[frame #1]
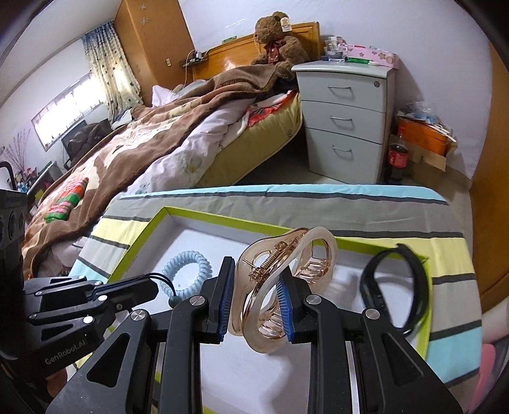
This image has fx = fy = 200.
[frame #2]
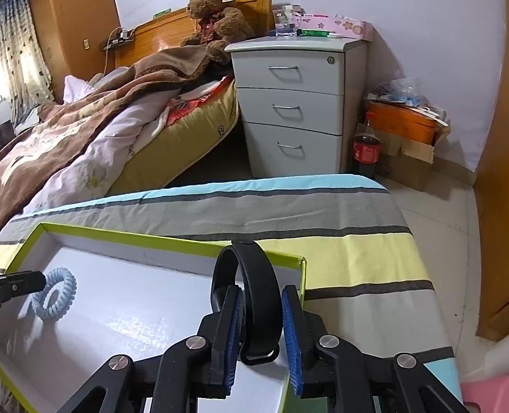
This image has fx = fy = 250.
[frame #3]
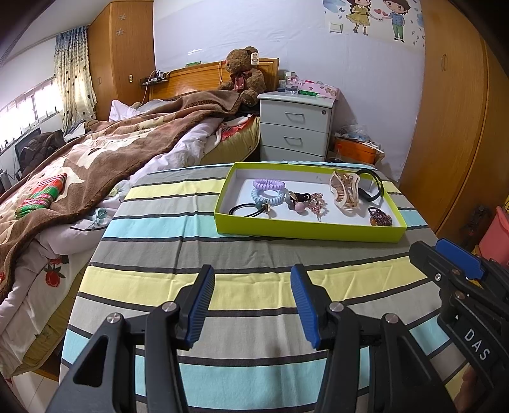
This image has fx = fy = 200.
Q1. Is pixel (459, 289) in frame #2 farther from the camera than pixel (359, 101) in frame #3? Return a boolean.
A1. False

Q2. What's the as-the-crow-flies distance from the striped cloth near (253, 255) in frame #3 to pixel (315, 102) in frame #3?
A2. 91.1 centimeters

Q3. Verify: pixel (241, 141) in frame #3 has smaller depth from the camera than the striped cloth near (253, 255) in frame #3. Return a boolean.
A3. False

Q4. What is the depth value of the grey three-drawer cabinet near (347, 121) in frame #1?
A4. 68.2 centimeters

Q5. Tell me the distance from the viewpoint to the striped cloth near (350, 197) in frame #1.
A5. 20.3 centimeters

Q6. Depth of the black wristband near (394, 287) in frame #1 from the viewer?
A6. 12.6 centimeters

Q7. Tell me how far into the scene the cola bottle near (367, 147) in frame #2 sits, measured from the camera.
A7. 83.6 centimeters

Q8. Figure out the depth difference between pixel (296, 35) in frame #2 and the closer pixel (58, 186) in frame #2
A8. 34.6 centimeters

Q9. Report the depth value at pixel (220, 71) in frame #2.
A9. 90.4 centimeters

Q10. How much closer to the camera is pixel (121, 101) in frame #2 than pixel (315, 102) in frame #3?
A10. 15.0 centimeters

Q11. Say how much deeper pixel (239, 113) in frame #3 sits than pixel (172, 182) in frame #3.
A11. 68.9 centimeters

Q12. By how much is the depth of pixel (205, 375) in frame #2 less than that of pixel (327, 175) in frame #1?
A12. 90.6 centimeters

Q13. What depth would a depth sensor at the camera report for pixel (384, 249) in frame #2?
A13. 17.0 centimeters

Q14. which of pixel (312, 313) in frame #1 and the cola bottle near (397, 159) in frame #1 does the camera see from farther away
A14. The cola bottle near (397, 159) in frame #1

